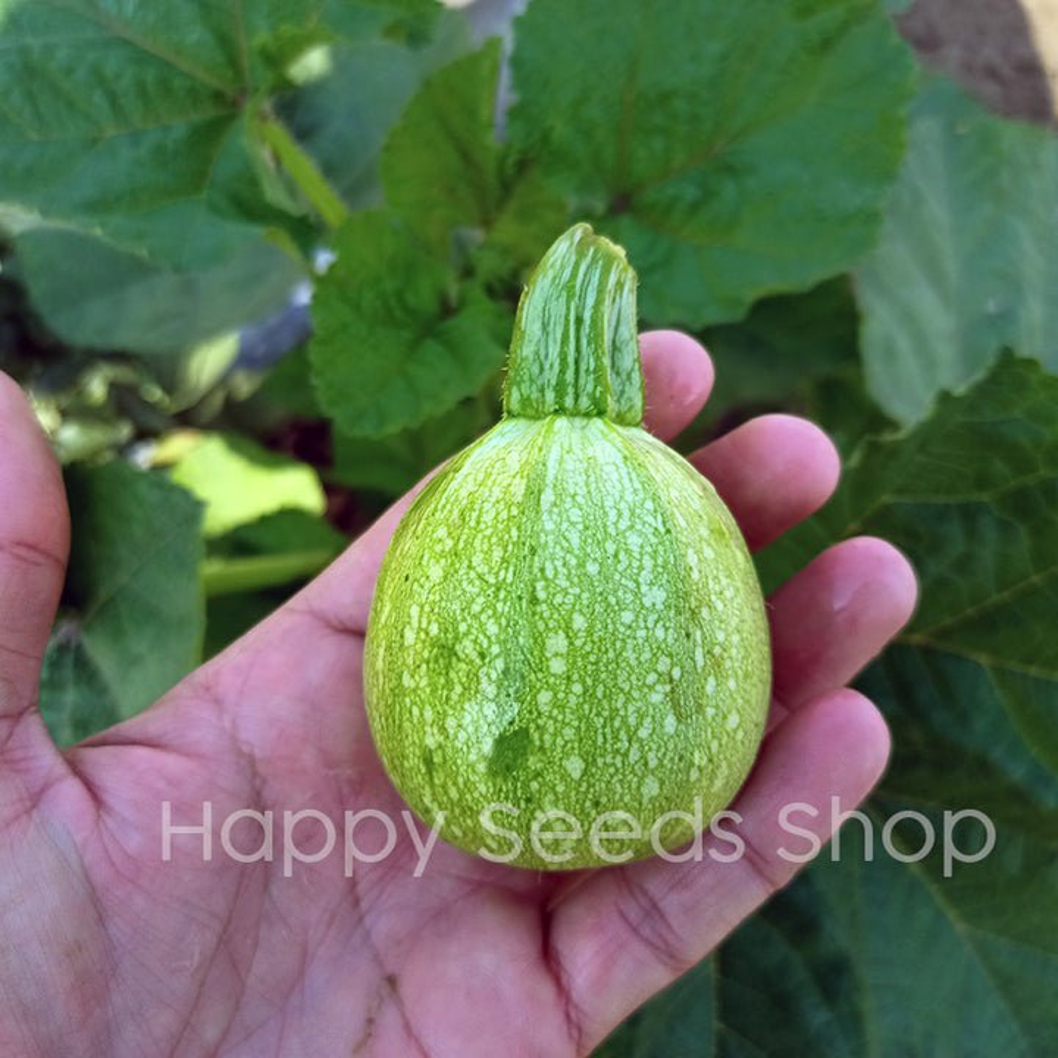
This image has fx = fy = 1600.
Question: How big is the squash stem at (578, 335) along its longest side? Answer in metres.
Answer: Approximately 0.028 metres

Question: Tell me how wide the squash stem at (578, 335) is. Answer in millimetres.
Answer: Approximately 18 millimetres

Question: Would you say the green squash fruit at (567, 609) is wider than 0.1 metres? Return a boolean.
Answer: False

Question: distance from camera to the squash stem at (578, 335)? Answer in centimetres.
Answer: Approximately 23.4 centimetres

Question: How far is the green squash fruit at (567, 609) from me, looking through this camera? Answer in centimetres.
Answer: Approximately 21.8 centimetres

